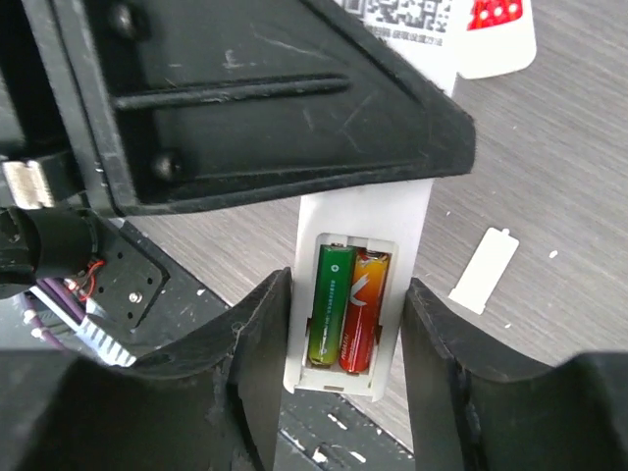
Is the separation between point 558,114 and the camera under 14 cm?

no

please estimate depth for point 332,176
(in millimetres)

101 mm

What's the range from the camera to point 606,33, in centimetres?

27.4 cm

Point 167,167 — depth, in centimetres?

9.7 cm

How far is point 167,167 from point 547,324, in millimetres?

293 mm

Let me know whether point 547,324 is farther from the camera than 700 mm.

no

